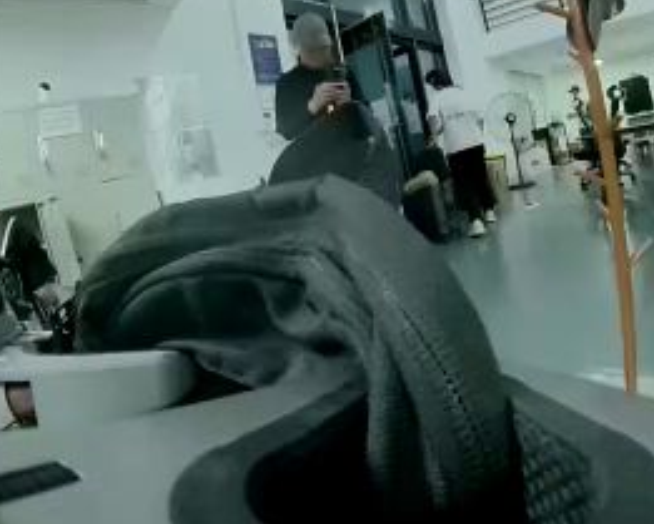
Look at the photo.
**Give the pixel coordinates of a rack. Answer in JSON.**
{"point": [607, 169]}

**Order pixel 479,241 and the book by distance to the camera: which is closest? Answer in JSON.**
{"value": null}

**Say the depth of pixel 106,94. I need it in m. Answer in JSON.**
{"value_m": 1.97}

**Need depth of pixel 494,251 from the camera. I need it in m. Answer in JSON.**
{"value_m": 2.84}

